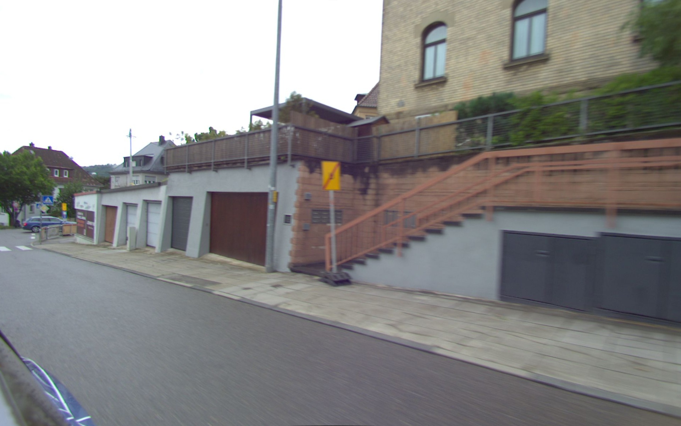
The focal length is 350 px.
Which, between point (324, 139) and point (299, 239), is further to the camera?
point (324, 139)

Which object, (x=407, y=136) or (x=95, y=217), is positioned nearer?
(x=407, y=136)

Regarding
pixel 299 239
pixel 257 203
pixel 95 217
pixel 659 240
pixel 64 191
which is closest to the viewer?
pixel 659 240

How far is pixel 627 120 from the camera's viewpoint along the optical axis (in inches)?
277

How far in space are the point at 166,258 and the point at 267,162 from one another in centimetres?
610

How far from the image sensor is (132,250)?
1721 cm

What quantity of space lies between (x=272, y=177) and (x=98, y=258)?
406 inches

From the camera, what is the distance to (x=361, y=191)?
10777 mm

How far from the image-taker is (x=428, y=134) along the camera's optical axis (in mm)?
9991

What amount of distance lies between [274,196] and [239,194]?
284 centimetres

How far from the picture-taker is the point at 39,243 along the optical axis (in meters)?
26.6

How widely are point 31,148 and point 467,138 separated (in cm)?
7384

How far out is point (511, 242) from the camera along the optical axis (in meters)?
5.71

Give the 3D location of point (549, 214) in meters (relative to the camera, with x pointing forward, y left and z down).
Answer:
(5.36, -3.24, 0.04)

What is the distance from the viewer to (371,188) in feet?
34.7

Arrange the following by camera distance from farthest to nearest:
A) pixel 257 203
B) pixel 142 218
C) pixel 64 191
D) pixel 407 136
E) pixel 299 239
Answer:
pixel 64 191
pixel 142 218
pixel 257 203
pixel 407 136
pixel 299 239

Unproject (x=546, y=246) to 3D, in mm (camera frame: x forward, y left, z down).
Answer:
(5400, -3214, 518)

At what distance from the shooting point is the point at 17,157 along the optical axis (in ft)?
161

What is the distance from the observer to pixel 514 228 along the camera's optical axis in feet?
18.6

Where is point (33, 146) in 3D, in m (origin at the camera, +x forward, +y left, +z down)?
(59.22, 50.56, -10.56)

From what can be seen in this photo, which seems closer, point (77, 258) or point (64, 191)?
point (77, 258)

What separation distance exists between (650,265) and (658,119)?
4115 mm

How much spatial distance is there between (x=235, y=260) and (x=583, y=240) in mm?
9838
